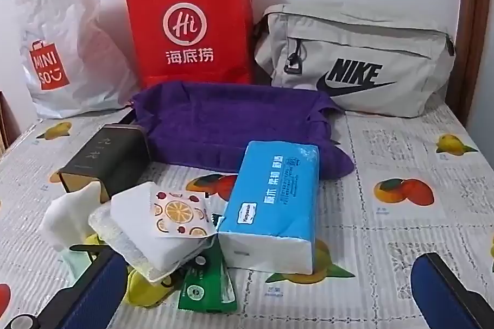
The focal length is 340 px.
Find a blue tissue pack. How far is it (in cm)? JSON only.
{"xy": [267, 225], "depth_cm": 30.3}
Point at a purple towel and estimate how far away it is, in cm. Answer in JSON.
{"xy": [201, 125], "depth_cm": 56.3}
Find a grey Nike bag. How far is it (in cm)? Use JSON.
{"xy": [372, 61], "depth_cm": 54.6}
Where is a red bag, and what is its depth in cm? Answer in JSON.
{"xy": [191, 17], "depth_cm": 56.6}
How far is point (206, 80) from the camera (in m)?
0.64
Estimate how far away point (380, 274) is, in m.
0.31
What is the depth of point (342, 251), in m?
0.34
